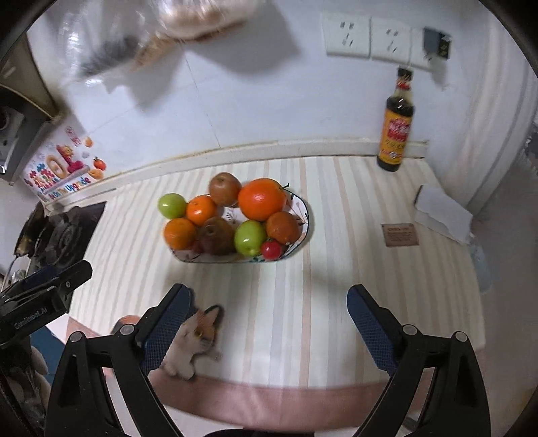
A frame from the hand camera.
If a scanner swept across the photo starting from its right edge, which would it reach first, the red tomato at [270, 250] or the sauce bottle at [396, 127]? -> The sauce bottle
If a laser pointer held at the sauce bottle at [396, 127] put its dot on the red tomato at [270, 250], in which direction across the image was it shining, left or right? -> Left
